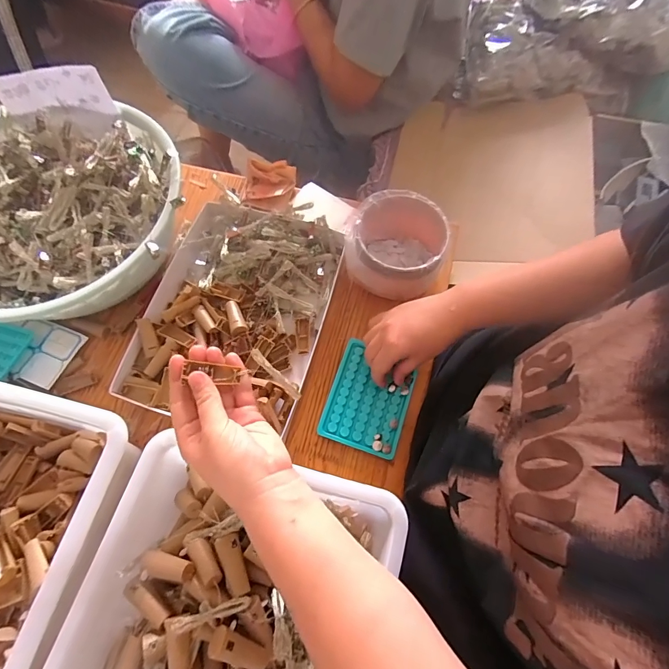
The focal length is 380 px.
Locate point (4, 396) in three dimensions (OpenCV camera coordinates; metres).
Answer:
(-0.317, 0.060, 0.364)

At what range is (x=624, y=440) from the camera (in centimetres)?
21.5

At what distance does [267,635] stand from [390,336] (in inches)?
11.87

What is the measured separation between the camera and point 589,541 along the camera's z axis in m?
0.20

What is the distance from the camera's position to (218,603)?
323 millimetres

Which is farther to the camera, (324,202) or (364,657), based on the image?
(324,202)

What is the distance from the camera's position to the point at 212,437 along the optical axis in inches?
11.31

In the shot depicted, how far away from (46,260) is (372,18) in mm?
603

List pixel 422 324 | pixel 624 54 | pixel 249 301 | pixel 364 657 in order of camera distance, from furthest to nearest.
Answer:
1. pixel 624 54
2. pixel 249 301
3. pixel 422 324
4. pixel 364 657

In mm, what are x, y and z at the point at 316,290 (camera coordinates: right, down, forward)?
(-24, -60, 517)

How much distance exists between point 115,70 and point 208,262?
1.66m

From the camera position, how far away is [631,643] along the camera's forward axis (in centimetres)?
17.2

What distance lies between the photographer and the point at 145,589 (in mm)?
343

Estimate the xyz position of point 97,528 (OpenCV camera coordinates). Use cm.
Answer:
(-23.9, 19.6, 37.7)

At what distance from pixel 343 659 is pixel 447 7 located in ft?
2.77

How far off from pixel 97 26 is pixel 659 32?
1757mm

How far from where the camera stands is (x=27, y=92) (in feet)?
1.66

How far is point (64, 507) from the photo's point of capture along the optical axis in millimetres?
357

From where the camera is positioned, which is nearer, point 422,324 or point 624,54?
point 422,324

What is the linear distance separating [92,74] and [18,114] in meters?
0.13

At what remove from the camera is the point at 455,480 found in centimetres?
34.8

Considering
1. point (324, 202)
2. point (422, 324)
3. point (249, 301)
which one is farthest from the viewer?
point (324, 202)
